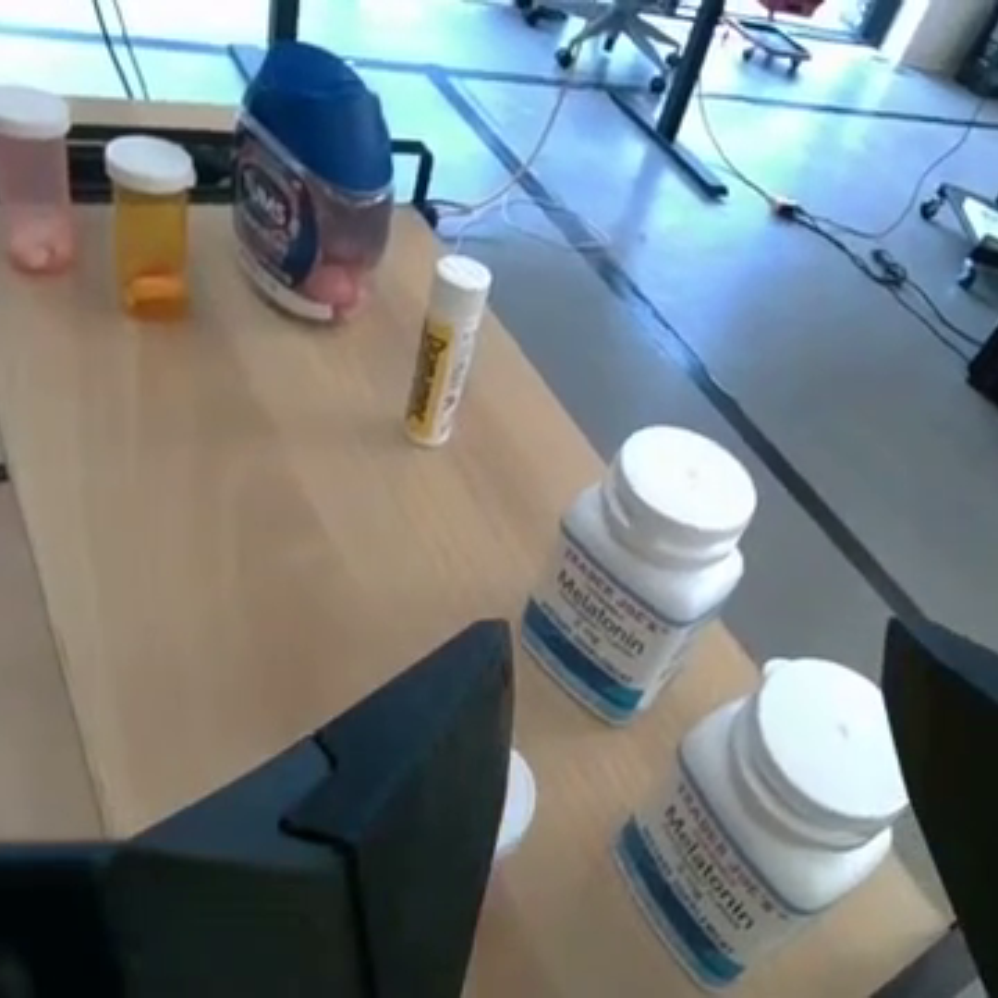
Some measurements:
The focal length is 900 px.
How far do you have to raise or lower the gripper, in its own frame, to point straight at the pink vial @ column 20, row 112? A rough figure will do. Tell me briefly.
Move the gripper 7 centimetres up.
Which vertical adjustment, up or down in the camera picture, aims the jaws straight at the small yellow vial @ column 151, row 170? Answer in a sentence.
The gripper, to aim squarely at the small yellow vial @ column 151, row 170, must move in the image up.
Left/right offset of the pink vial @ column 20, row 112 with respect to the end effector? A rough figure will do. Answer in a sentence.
I need to move sideways to line up with the pink vial @ column 20, row 112, and the move is 21 centimetres left.
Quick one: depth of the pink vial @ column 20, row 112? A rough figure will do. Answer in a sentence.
Measured from the camera, the pink vial @ column 20, row 112 is 30 centimetres away.
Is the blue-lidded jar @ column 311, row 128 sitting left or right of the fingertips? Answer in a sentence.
Relative to the end effector, the blue-lidded jar @ column 311, row 128 falls on the left.
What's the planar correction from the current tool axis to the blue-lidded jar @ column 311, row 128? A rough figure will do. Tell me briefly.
Shift 12 centimetres left and 7 centimetres up.
